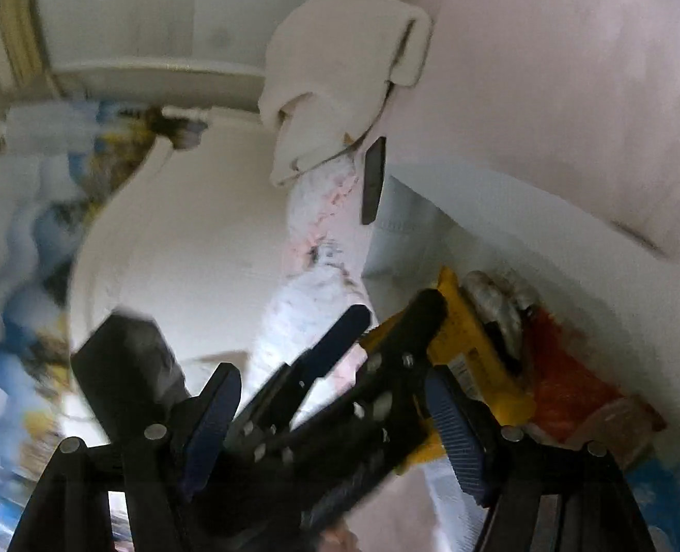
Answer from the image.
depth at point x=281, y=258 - 96.9 cm
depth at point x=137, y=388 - 10.3 cm
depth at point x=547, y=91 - 17.2 cm
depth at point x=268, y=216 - 100.7 cm
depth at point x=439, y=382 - 9.8 cm
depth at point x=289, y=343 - 65.4 cm
